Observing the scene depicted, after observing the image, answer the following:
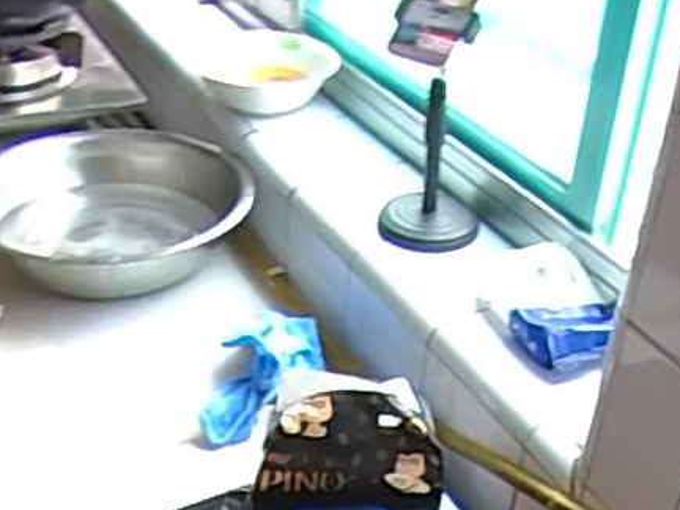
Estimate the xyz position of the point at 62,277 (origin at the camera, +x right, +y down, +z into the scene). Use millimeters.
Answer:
(-294, 24, 1031)

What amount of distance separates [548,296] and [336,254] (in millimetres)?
235

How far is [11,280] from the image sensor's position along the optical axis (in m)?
1.068

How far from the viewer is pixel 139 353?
1033 mm

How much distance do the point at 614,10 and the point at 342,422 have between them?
448mm

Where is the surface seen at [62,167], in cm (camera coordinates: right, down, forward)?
(-36.0, -11.4, 126.2)

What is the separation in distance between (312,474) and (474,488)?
0.484ft

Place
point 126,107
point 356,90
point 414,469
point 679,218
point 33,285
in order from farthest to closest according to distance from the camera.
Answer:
1. point 126,107
2. point 356,90
3. point 33,285
4. point 414,469
5. point 679,218

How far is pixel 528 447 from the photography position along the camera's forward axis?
773 mm

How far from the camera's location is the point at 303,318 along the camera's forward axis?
1.041 m

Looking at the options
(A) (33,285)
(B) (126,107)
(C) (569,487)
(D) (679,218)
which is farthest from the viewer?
(B) (126,107)

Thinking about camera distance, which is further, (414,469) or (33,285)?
(33,285)

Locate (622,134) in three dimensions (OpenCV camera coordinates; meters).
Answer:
(0.272, -0.116, 0.889)

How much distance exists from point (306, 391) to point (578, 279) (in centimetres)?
29.2

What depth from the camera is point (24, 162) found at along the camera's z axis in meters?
1.222

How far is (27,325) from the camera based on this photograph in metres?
1.056

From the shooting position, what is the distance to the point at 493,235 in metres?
1.028

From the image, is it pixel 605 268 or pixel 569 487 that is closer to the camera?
pixel 569 487

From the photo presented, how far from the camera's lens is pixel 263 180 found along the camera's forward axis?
45.87 inches

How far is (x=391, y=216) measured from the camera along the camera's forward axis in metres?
1.015

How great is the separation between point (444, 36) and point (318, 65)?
421mm

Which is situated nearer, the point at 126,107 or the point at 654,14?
the point at 654,14

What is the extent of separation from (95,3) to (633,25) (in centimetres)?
103.5
